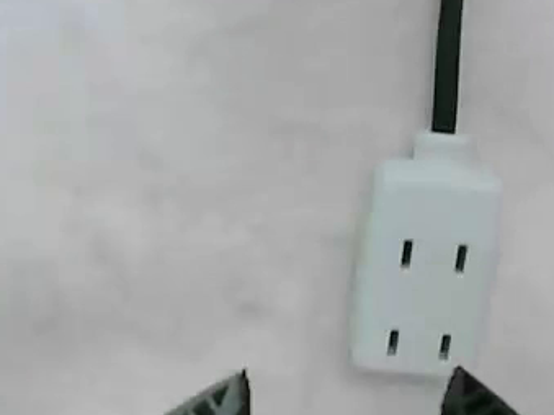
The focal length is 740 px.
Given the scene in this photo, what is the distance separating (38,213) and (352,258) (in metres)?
0.08

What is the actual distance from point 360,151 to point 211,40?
4.3cm

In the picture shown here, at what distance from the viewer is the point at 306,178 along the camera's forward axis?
0.18 m

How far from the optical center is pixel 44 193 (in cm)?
18.3

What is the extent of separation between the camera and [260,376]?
0.20 m

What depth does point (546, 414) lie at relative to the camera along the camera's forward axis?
0.650 feet

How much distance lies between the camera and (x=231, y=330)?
0.19m

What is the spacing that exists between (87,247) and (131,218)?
1.4 cm

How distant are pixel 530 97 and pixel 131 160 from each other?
0.10 metres

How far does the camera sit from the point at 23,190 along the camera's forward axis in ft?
0.60

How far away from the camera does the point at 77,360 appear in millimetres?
197

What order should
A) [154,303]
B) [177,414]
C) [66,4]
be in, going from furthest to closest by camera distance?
[154,303] > [66,4] > [177,414]

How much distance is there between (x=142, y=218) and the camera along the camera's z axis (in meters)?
0.18

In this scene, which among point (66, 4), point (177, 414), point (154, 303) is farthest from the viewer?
point (154, 303)

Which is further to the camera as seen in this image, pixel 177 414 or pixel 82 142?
pixel 82 142

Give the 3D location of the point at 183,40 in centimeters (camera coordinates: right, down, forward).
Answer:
(-2.1, -3.7, 17.0)

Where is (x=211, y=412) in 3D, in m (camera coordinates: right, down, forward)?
(-0.010, 0.032, 0.112)

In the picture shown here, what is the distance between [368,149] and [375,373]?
0.203ft

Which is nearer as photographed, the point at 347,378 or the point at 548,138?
the point at 548,138

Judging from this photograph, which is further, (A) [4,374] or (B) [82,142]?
(A) [4,374]

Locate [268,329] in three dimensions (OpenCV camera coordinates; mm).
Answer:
(-2, 32, 192)

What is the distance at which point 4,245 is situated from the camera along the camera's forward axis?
18.7 centimetres

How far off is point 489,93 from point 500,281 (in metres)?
0.05
